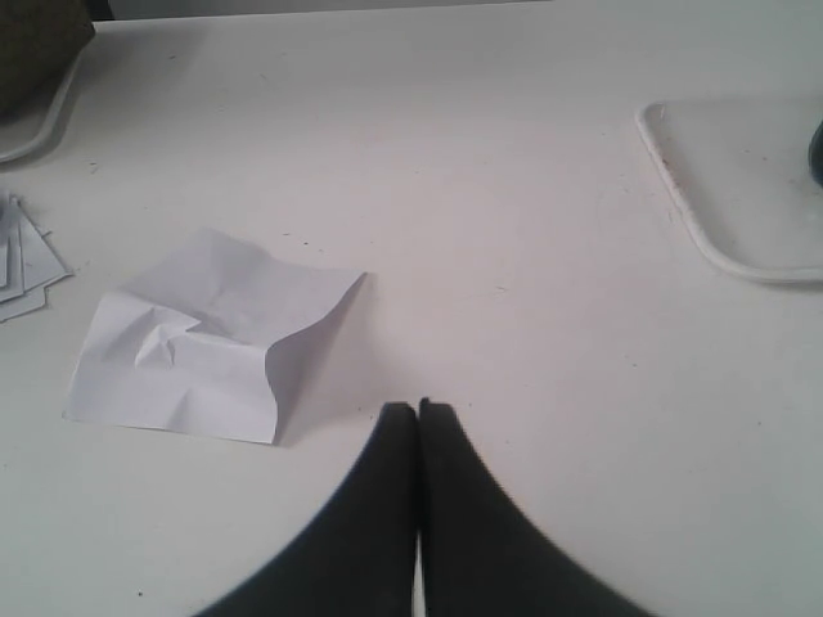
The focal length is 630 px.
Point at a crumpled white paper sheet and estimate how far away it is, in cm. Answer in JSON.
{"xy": [206, 336], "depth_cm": 29.3}
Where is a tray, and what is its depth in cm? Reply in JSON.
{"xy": [733, 193], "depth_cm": 39.2}
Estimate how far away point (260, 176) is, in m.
0.438
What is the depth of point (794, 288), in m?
0.332
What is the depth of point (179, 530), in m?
0.252
